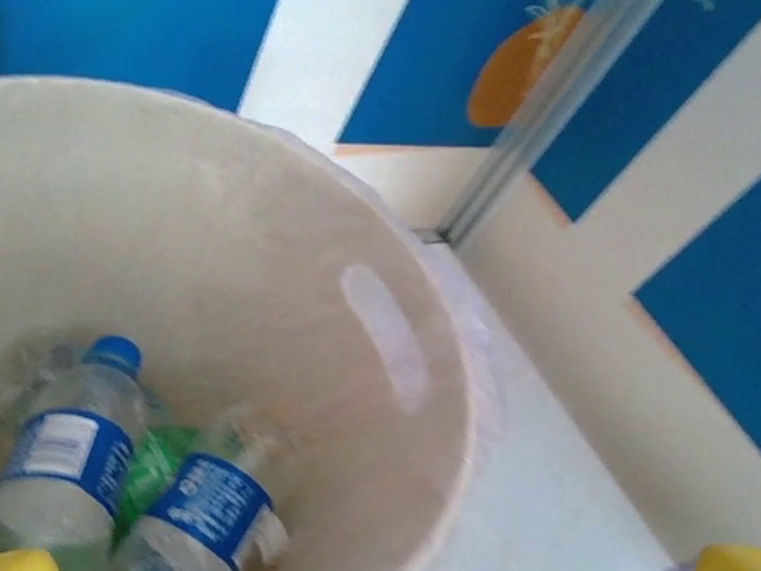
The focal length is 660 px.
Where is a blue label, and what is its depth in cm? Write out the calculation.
Position in the image: (75, 446)
Edge pixels: (20, 438), (125, 471)
Span in pixels = √((125 − 20)² + (471 − 438)²) = 110 px
Physical span ≈ 5.2 cm
Depth = focal length × physical span ÷ span in pixels = 660 × 5.2 ÷ 110 = 31.2 cm
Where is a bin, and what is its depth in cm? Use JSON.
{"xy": [5, 205], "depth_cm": 31.5}
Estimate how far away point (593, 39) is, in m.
0.720
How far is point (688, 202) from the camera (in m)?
0.698
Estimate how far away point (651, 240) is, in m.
0.734
